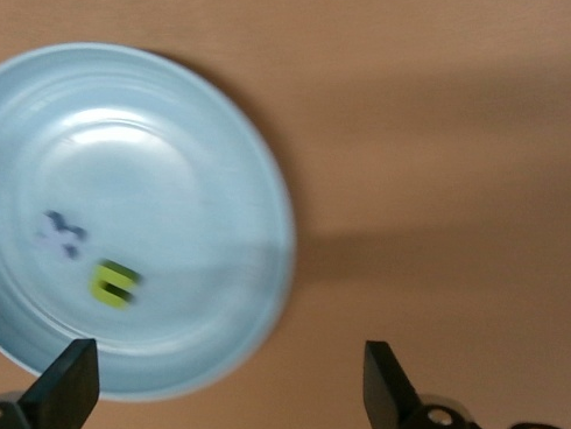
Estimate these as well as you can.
Prompt: Length of the straight line joining the yellow-green letter at (115,283) and the spot at pixel (421,356)? In cm, please. Digits only.
Response: 18.5

Prompt: How far does the camera sit from the yellow-green letter at (115,283)? In cm, please. Digits only.
Response: 26.0

Prompt: how far away is the pale letter at (60,233) from the camera in this shot
In cm, please. Digits only.
Response: 25.0

Prompt: Which is the more faraway one, the spot at pixel (326,8) or the spot at pixel (421,356)?
Response: spot at pixel (421,356)

Prompt: what depth is the spot at pixel (300,176) at
In cm, please. Digits only.
Response: 24.7

